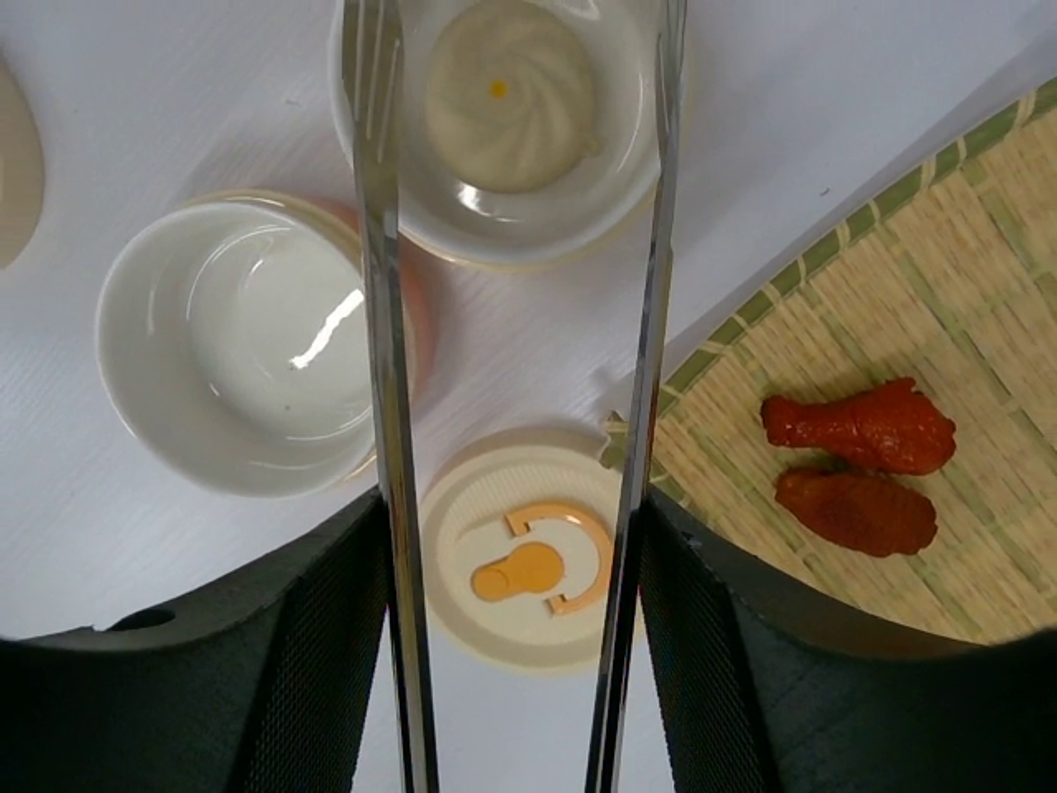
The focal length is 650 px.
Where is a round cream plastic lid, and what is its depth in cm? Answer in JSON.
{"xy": [519, 512], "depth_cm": 27.9}
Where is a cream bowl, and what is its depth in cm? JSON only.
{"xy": [233, 356], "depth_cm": 27.0}
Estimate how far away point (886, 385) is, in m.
0.248
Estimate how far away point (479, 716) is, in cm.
33.1
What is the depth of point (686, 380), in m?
0.256
